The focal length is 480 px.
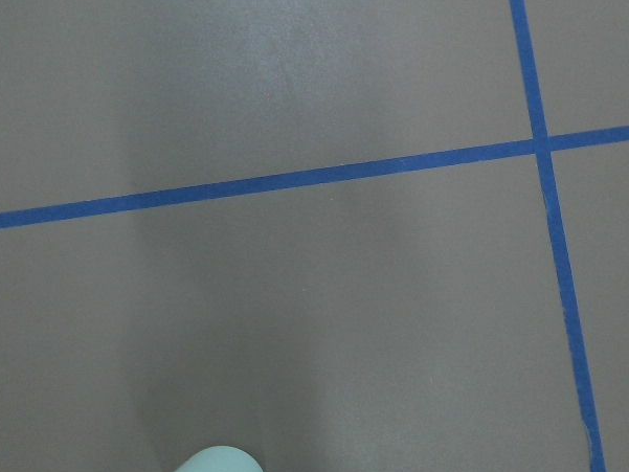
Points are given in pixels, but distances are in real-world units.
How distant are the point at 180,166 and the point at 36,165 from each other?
9.3 centimetres

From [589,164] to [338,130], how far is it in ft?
0.55

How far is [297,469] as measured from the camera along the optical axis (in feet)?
0.99

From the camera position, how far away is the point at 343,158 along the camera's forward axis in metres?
0.32

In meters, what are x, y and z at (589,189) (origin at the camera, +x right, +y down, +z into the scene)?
(0.181, -0.030, 0.318)

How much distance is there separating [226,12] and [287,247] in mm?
163

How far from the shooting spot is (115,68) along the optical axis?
0.32 metres

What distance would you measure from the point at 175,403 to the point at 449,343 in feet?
0.58

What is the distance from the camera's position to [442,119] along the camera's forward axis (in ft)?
1.05

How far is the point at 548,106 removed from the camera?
321 mm

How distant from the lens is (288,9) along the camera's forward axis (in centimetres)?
32.2

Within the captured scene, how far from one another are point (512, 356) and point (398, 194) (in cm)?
12.7

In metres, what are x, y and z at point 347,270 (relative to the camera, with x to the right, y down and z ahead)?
(0.022, 0.022, 0.311)

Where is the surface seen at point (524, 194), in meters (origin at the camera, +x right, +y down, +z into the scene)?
(0.138, -0.027, 0.317)

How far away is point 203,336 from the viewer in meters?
0.31

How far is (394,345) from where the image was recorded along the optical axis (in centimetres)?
30.9

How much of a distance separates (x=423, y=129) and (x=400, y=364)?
15.4 cm

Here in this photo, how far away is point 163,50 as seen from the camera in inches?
12.53
